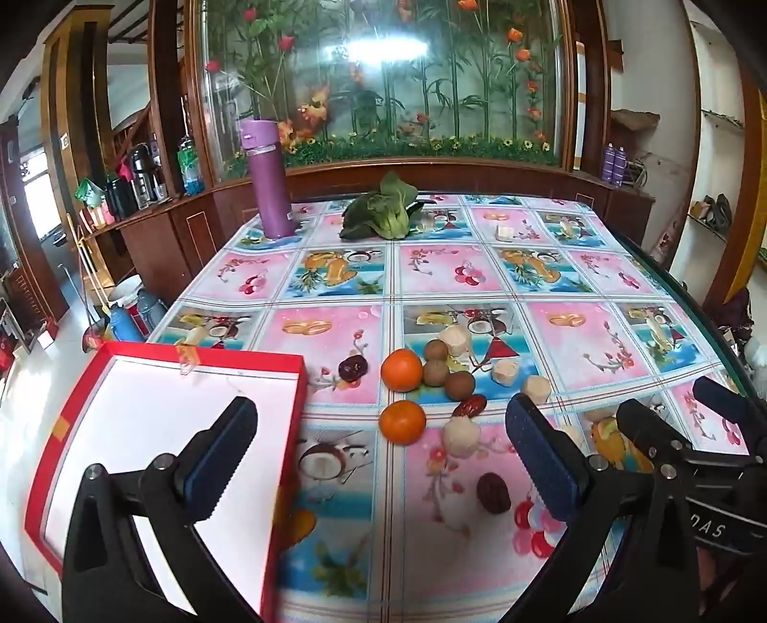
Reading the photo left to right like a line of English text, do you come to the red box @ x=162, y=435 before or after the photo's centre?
before
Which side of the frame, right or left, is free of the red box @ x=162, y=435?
right
